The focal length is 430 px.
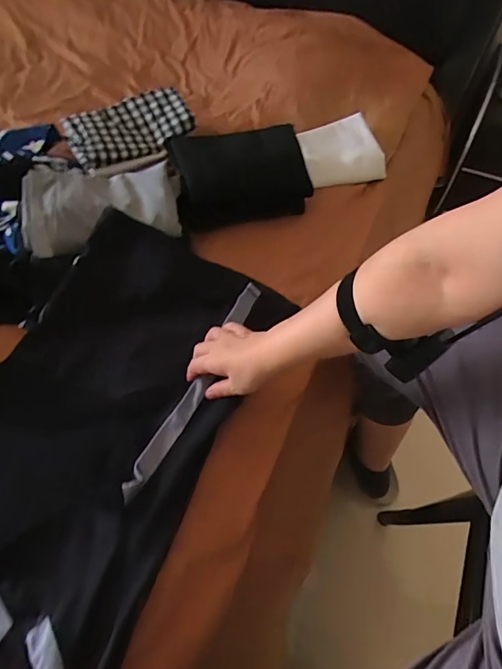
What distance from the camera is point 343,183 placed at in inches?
37.69

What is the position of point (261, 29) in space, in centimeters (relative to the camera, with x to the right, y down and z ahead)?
(2.8, -81.7, 115.2)

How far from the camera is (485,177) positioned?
1373 millimetres

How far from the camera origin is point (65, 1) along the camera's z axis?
1256 mm

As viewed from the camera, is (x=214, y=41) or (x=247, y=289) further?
(x=214, y=41)

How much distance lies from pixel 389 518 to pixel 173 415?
57.7 cm

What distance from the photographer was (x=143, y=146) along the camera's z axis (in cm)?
89.9

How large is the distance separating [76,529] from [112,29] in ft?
4.317

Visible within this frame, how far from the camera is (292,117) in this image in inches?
42.44

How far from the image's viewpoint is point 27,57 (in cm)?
118.9

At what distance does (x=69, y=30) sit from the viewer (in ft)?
3.984

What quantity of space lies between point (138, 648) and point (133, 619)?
0.089 feet

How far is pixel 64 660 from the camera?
0.406 meters

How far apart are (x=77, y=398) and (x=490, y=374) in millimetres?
538

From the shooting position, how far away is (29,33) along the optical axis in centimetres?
121.2

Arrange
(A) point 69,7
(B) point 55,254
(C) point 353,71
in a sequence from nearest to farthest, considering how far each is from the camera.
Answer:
(B) point 55,254 → (C) point 353,71 → (A) point 69,7

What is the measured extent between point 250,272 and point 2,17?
1124mm

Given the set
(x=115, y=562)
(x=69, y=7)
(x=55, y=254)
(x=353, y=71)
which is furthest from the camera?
(x=69, y=7)

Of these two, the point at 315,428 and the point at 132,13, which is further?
the point at 132,13

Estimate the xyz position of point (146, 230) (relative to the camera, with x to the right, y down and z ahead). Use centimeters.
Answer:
(-17.3, -17.3, 71.5)

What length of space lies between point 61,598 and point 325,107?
1.118m

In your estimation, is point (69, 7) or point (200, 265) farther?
point (69, 7)

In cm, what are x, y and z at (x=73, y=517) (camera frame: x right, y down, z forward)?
(-20.0, 20.7, 49.0)
